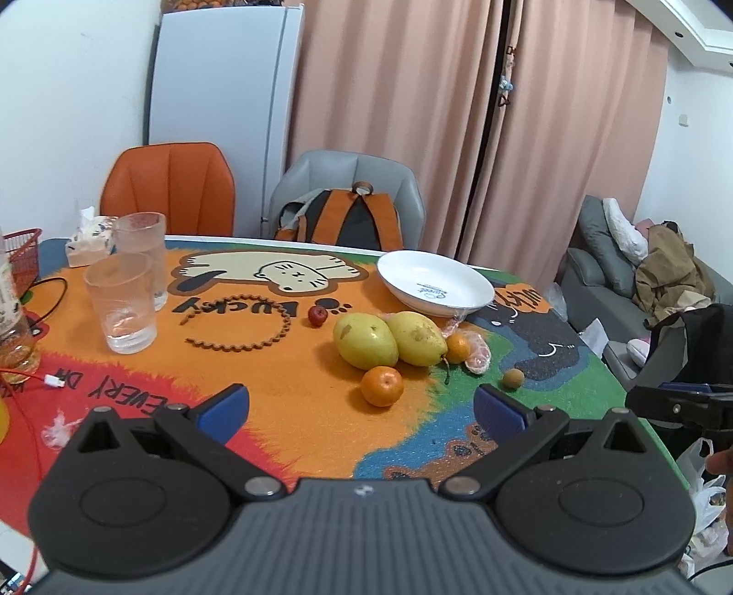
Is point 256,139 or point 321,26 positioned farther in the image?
point 321,26

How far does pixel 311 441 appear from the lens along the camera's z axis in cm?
29.4

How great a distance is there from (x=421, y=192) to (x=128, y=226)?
1.56 metres

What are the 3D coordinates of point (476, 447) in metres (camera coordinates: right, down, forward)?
(0.116, 0.145, 0.313)

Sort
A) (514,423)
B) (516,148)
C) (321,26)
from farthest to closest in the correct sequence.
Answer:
1. (516,148)
2. (321,26)
3. (514,423)

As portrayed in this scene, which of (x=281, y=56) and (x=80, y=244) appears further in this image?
(x=281, y=56)

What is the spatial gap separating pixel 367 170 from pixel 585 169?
162.6 centimetres

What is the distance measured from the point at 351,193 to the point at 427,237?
963 mm

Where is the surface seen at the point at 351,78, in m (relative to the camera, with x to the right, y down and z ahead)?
(-0.053, -1.103, 1.390)

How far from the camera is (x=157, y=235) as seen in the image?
369mm

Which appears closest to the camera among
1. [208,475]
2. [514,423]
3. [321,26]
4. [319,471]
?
[208,475]

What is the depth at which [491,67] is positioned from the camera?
1339mm

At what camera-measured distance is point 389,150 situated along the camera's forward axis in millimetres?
1590

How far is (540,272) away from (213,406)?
92.96 inches

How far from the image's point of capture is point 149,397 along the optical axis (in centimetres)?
29.2

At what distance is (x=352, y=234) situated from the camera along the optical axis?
0.92m

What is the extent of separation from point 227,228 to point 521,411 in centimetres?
115.4

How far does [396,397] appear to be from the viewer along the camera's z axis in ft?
1.10

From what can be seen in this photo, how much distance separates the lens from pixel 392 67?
136.5 cm

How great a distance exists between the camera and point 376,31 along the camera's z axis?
49.69 inches

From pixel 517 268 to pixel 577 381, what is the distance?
5.812 feet

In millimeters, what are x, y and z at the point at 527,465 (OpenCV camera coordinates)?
(39, 38, 67)

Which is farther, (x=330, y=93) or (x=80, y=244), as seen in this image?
(x=330, y=93)
